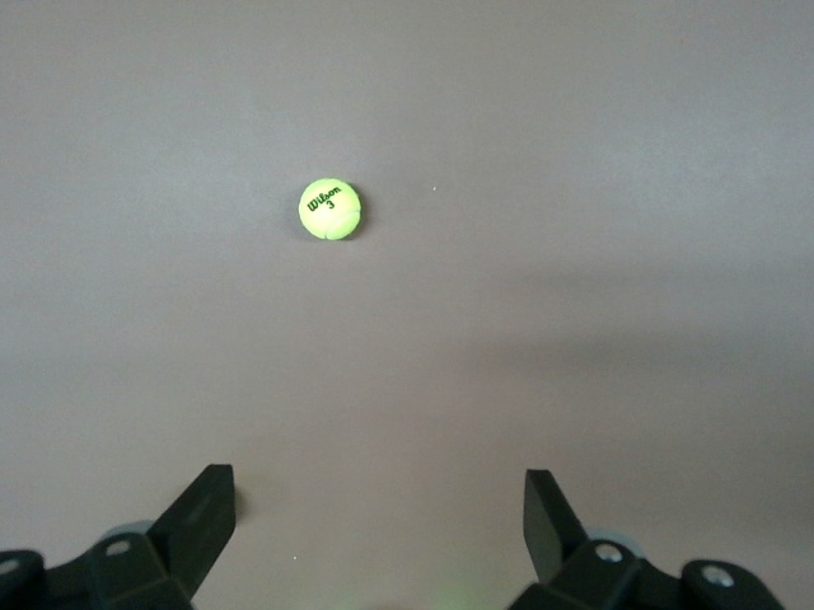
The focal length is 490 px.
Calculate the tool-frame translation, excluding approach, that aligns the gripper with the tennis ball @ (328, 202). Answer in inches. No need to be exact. The alignment correction needed for the tennis ball @ (328, 202) in the gripper's frame is 3 in to the left and 6 in up.
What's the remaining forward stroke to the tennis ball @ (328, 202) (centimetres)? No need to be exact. 38 cm.
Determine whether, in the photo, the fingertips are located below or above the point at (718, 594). In the photo, the fingertips are above the point at (718, 594).
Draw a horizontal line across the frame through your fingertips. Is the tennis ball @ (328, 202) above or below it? In the frame, the tennis ball @ (328, 202) is above the fingertips.
